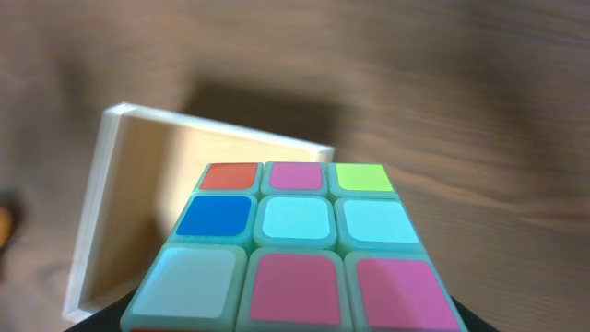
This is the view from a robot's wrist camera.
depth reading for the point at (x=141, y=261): 33.8cm
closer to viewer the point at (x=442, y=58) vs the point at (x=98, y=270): the point at (x=98, y=270)
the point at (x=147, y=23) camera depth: 35.9cm
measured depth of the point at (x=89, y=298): 26.7cm
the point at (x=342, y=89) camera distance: 33.3cm
